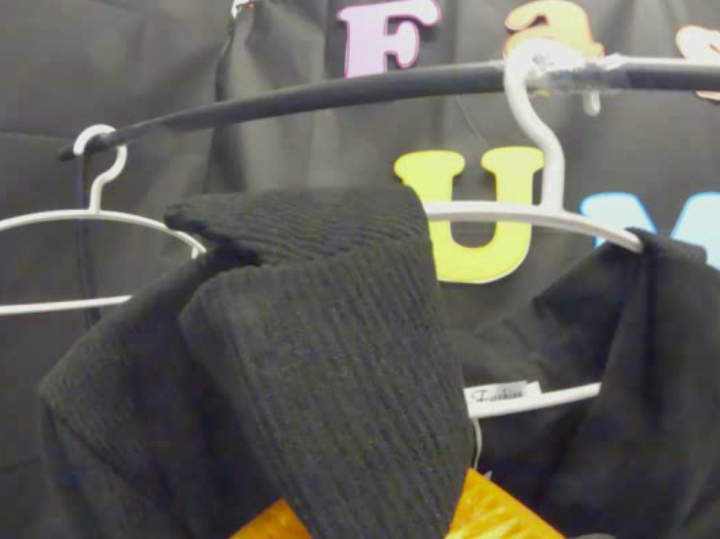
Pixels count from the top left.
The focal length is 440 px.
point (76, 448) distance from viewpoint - 119 millimetres
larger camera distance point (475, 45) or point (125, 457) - Point (475, 45)
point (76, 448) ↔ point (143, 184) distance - 1111 millimetres
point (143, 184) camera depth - 1060 millimetres
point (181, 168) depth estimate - 1165 millimetres
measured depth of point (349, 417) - 88 millimetres
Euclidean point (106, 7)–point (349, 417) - 1360 millimetres
